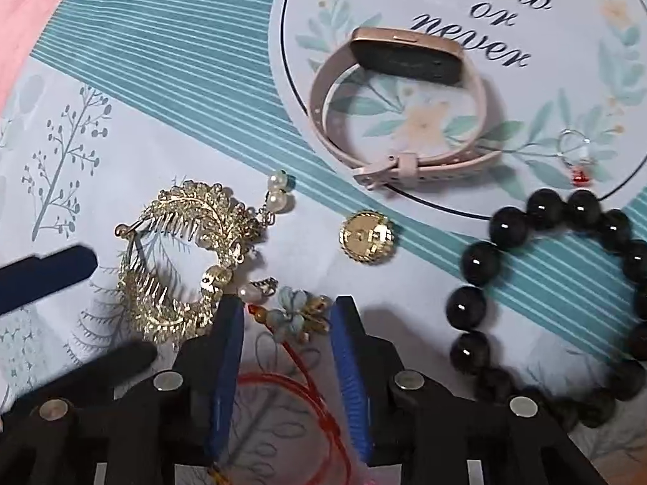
Question: What 3D move in camera directions (left/right, up/down, forward/back) takes the round gold brooch seen at (366, 236) to the position of the pink watch seen at (398, 105)? (Unit: cm)
Answer: 1.6 cm right, 5.2 cm up, 0.8 cm forward.

Question: Is the gripper opening of 1 cm too narrow to fit around the round gold brooch?
Answer: Yes.

